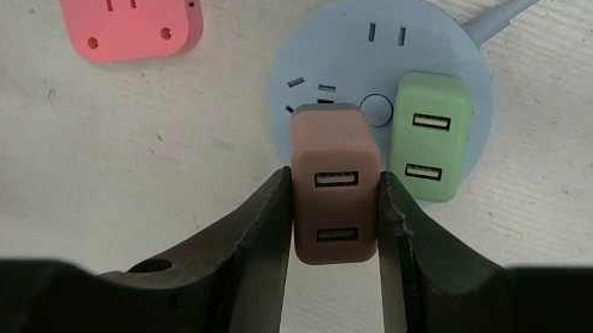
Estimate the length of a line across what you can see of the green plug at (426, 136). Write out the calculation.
Actual span ≈ 2.6 cm
Endpoints: (392, 131), (467, 142)
Span in the image = √((467 − 392)² + (142 − 131)²) = 76 px
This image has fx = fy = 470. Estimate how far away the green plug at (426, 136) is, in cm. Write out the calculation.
Distance = focal length × actual span ÷ span in the image = 470 × 2.6 ÷ 76 = 16.1 cm
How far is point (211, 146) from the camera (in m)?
0.252
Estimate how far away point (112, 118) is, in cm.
25.6
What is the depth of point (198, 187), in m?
0.259
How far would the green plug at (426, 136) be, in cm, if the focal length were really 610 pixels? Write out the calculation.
Distance = focal length × actual span ÷ span in the image = 610 × 2.6 ÷ 76 = 20.9 cm
